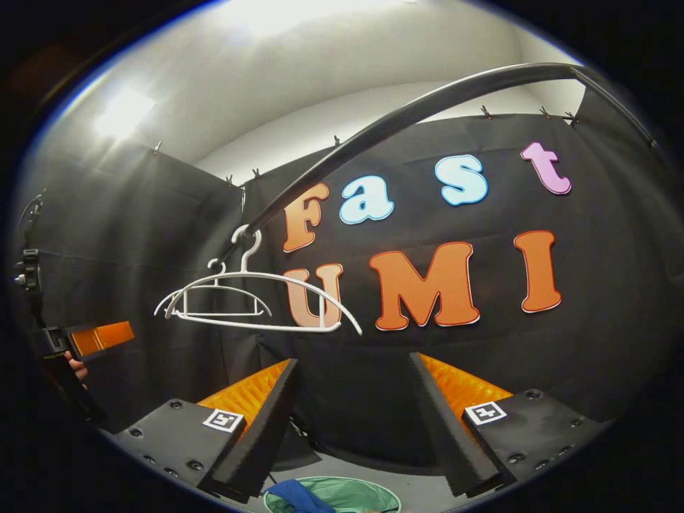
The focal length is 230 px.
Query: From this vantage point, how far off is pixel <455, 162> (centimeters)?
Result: 69.0
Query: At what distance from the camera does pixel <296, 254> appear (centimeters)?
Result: 99.4
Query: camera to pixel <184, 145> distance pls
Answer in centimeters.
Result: 166.6
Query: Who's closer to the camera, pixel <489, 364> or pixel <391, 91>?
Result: pixel <489, 364>
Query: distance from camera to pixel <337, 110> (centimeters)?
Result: 132.9
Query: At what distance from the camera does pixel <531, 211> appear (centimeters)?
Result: 53.3
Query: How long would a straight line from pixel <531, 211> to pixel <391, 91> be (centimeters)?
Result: 132.9
